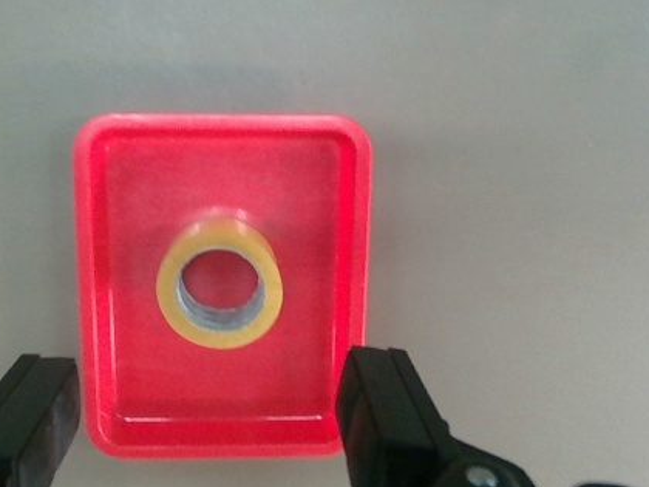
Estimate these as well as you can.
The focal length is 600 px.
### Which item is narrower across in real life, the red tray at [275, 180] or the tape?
The tape

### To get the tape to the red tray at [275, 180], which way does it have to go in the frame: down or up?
Up

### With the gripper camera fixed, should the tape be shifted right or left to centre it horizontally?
Right

